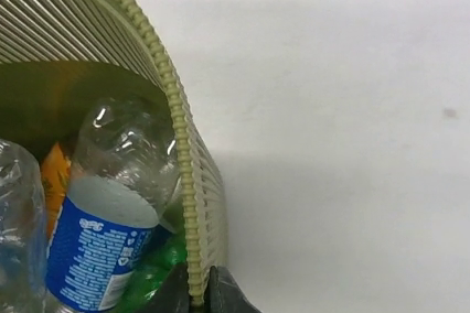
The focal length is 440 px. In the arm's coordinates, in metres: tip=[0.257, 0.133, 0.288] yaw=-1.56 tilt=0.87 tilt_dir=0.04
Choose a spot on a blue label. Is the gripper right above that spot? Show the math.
Blue label: at (95, 252)
Going straight down, the gripper lands at: (217, 238)
Error right in the picture ≈ -0.073 m
Error up in the picture ≈ -0.002 m
Picture right, in the arm's axes = (cos(yaw), sin(yaw)) = (cos(-1.56), sin(-1.56)) = (0.011, -1.000)
Picture up, in the arm's axes = (-sin(yaw), cos(yaw)) = (1.000, 0.011)
Move = error right * picture right + error up * picture up = -0.073 * (0.011, -1.000) + (-0.002) * (1.000, 0.011) = (-0.003, 0.073) m
New position = tip + move = (0.257, 0.133) + (-0.003, 0.073) = (0.254, 0.206) m
Length of the move = sqrt((-0.003)^2 + 0.073^2) = 0.073 m
Lined up (within 0.02 m)? 0.073 >= 0.02, so no
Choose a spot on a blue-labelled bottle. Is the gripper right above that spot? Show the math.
Blue-labelled bottle: at (125, 165)
Going straight down, the gripper lands at: (217, 238)
Error right in the picture ≈ -0.050 m
Error up in the picture ≈ 0.051 m
Picture right, in the arm's axes = (cos(yaw), sin(yaw)) = (cos(-1.56), sin(-1.56)) = (0.011, -1.000)
Picture up, in the arm's axes = (-sin(yaw), cos(yaw)) = (1.000, 0.011)
Move = error right * picture right + error up * picture up = -0.050 * (0.011, -1.000) + 0.051 * (1.000, 0.011) = (0.050, 0.051) m
New position = tip + move = (0.257, 0.133) + (0.050, 0.051) = (0.307, 0.184) m
Length of the move = sqrt(0.050^2 + 0.051^2) = 0.071 m
Lined up (within 0.02 m)? 0.071 >= 0.02, so no
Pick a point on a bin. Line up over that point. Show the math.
Bin: at (14, 41)
Going straight down, the gripper lands at: (217, 238)
Error right in the picture ≈ -0.090 m
Error up in the picture ≈ 0.102 m
Picture right, in the arm's axes = (cos(yaw), sin(yaw)) = (cos(-1.56), sin(-1.56)) = (0.011, -1.000)
Picture up, in the arm's axes = (-sin(yaw), cos(yaw)) = (1.000, 0.011)
Move = error right * picture right + error up * picture up = -0.090 * (0.011, -1.000) + 0.102 * (1.000, 0.011) = (0.101, 0.091) m
New position = tip + move = (0.257, 0.133) + (0.101, 0.091) = (0.358, 0.224) m
Length of the move = sqrt(0.101^2 + 0.091^2) = 0.136 m
Lined up already (within 0.02 m)? 0.136 >= 0.02, so no
